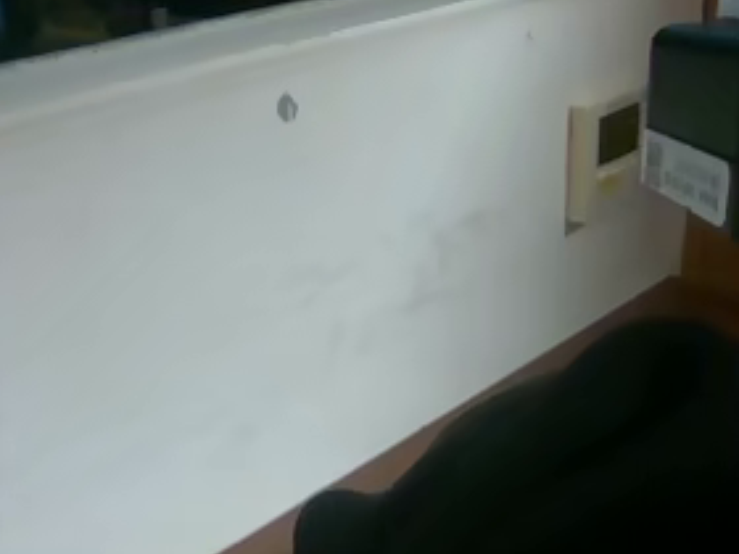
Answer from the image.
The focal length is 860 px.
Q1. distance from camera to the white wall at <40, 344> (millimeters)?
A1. The depth is 528 millimeters.

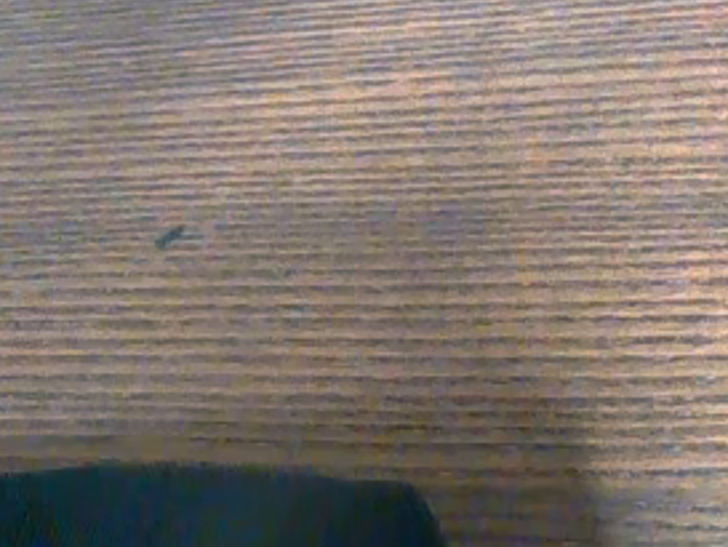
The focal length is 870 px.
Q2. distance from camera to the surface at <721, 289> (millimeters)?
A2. The depth is 123 millimeters.

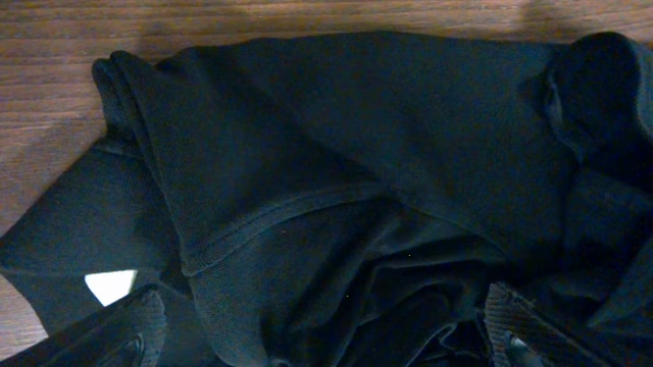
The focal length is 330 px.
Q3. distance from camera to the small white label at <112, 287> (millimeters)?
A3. The depth is 167 millimeters.

